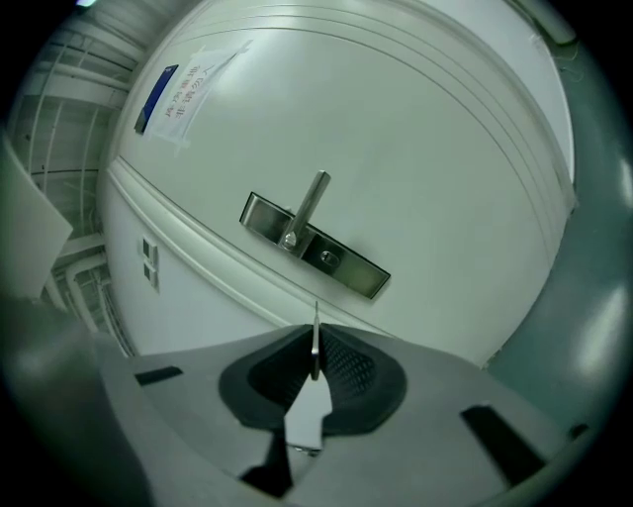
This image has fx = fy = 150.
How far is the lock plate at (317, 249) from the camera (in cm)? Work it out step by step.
Actual span ≈ 6.8 cm
Edges: (304, 261), (322, 231)
Apparent span = sqrt((322 - 304)^2 + (261 - 231)^2) = 35 px
Depth = focal length * actual span / apparent span = 150 * 6.8 / 35 = 29.1 cm
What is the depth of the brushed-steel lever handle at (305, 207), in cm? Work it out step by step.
Actual span ≈ 13.3 cm
Edges: (285, 249), (324, 171)
Apparent span = sqrt((324 - 285)^2 + (249 - 171)^2) = 87 px
Depth = focal length * actual span / apparent span = 150 * 13.3 / 87 = 22.9 cm
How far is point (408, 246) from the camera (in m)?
0.272
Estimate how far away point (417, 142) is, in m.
0.214
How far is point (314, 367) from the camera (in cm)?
9.5
